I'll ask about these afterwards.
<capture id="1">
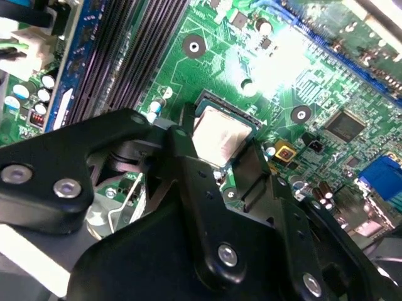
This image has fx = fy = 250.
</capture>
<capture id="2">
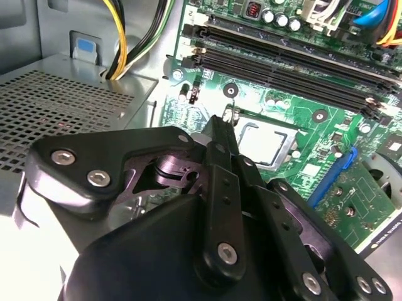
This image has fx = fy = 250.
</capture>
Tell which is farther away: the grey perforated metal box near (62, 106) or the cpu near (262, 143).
the cpu
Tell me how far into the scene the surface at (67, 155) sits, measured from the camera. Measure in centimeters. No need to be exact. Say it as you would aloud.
seven centimetres
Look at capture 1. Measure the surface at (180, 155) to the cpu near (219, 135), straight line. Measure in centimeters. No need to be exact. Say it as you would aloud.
six centimetres
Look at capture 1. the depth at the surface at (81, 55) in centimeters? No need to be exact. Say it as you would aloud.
eleven centimetres
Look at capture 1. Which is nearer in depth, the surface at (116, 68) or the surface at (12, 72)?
the surface at (12, 72)
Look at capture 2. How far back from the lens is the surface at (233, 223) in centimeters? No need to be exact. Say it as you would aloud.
eight centimetres
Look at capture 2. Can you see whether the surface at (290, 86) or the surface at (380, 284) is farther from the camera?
the surface at (290, 86)
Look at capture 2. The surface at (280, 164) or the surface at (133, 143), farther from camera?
the surface at (280, 164)
